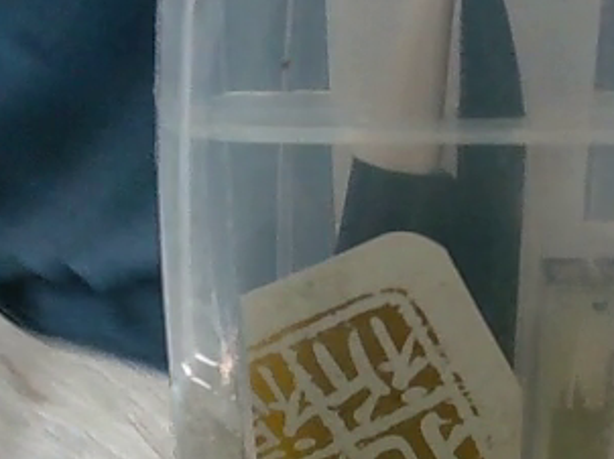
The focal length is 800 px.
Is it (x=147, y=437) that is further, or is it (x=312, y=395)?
(x=147, y=437)

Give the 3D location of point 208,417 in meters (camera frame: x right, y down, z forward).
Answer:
(-0.009, 0.017, 0.072)

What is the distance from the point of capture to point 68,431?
0.36 metres

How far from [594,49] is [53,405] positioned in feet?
1.12

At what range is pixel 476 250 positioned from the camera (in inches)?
2.43

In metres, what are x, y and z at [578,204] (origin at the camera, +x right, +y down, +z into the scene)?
(0.022, -0.002, 0.062)

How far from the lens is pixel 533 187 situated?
0.06m

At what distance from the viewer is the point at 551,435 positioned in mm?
63

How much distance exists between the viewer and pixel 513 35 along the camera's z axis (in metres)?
0.06

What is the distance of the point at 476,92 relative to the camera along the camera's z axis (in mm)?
62

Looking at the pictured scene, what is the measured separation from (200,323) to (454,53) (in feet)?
0.10

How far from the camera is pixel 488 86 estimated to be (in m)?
0.06

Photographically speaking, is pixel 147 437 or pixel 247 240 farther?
pixel 147 437

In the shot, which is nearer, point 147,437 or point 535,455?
point 535,455

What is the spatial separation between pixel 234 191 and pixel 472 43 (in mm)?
22

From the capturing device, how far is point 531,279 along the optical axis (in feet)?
0.20

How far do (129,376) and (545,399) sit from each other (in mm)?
293

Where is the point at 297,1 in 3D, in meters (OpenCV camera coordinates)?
(0.000, -0.018, 0.065)

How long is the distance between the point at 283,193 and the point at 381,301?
0.01m

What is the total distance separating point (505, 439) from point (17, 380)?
348mm

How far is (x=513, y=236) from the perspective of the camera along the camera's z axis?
62 mm
